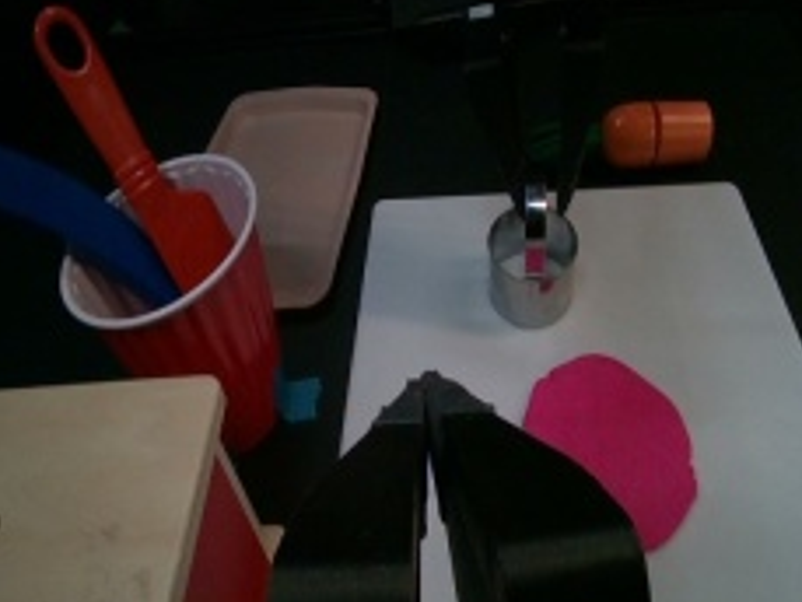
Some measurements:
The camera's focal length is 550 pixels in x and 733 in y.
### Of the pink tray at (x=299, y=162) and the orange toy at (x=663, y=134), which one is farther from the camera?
Of the orange toy at (x=663, y=134) and the pink tray at (x=299, y=162), the more remote from the camera is the pink tray.

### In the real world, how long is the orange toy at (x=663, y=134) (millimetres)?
The overall length of the orange toy at (x=663, y=134) works out to 72 millimetres.

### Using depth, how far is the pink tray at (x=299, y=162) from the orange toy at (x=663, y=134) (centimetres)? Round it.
A string stretched from the pink tray at (x=299, y=162) to the orange toy at (x=663, y=134) would measure 28 centimetres.

